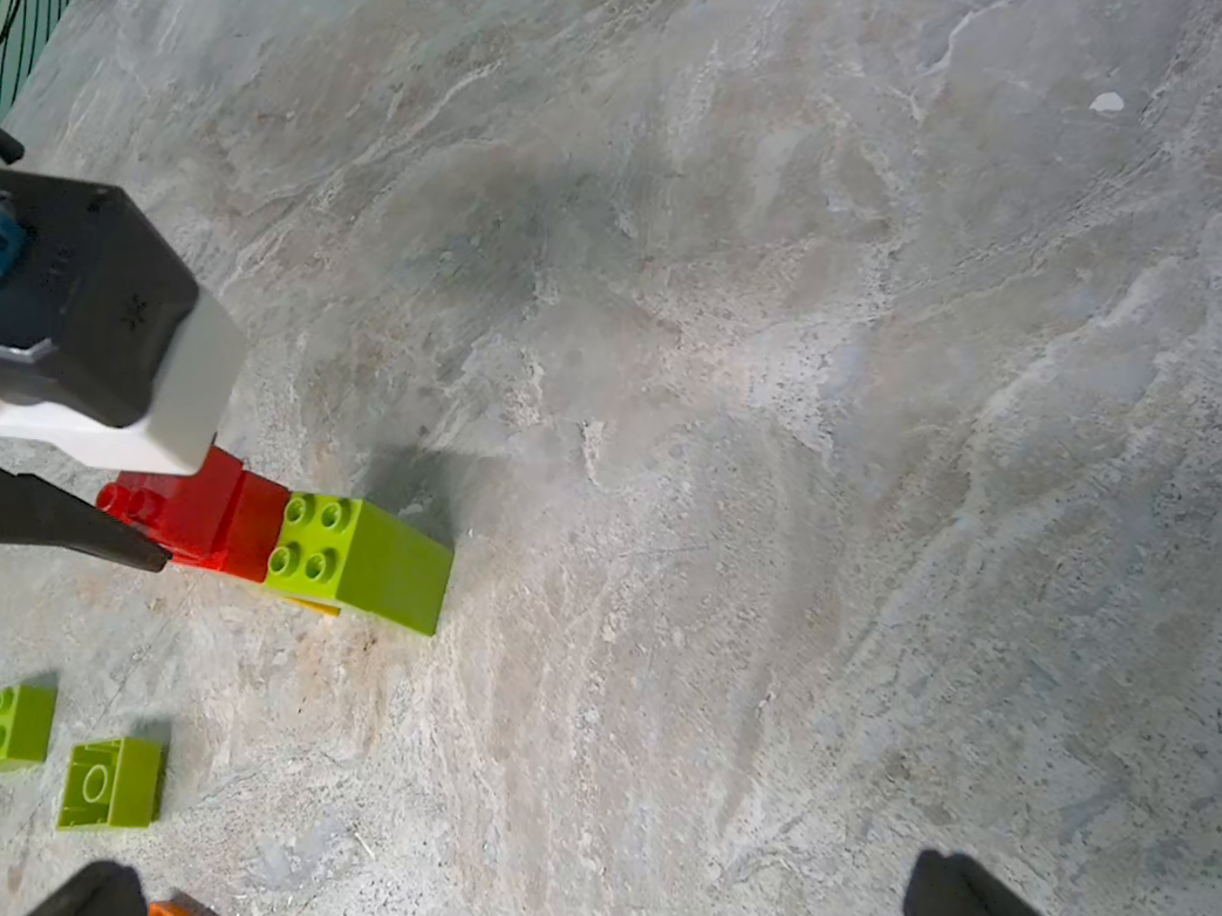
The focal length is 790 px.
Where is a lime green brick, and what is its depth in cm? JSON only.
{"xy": [116, 767], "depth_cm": 31.2}
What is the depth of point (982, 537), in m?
0.219
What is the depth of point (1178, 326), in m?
0.214
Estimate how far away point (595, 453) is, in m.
0.284
